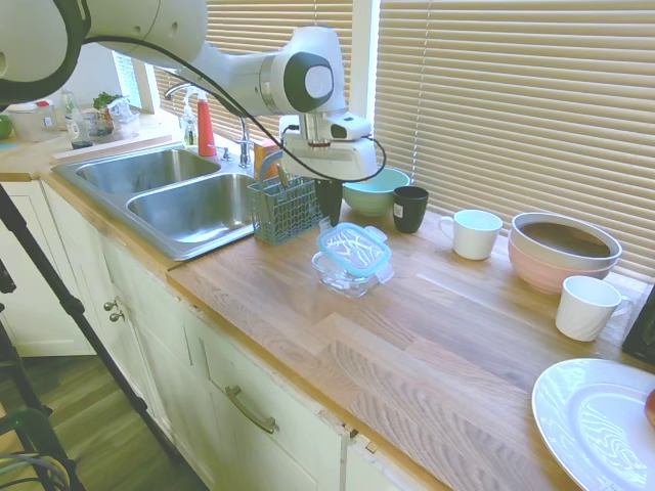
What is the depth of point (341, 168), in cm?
70.9
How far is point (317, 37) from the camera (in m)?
0.62
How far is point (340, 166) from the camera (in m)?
0.71
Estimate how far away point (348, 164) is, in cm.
69.6
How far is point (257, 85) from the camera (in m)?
0.60
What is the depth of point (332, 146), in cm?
70.0
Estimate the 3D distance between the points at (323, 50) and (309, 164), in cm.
20.2
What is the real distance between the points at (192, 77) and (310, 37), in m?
0.19
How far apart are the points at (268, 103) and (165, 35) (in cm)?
22.4
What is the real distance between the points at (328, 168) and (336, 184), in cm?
3.5
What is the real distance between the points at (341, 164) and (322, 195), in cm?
9.0
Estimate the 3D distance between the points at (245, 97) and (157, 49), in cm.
22.2
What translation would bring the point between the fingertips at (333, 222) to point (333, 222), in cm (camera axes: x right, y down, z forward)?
0.0, 0.1, -1.5
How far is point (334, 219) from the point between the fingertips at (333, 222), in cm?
1.8
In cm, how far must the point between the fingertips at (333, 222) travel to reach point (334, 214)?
2.8
